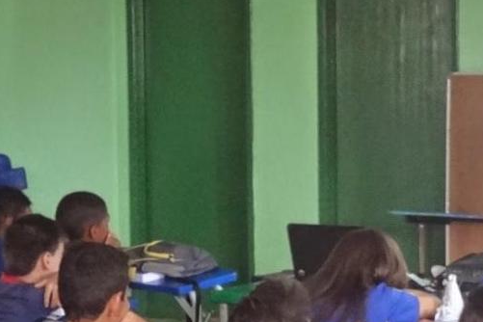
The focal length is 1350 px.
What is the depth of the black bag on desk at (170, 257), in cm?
547.7
